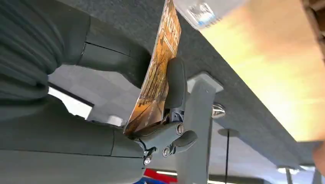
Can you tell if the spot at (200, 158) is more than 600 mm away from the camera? Yes.
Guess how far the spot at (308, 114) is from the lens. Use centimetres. 34.6
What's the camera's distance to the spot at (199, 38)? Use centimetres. 115.6
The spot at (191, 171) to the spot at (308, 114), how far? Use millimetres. 900
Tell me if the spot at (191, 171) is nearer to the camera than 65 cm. No.
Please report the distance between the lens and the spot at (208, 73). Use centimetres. 140.9
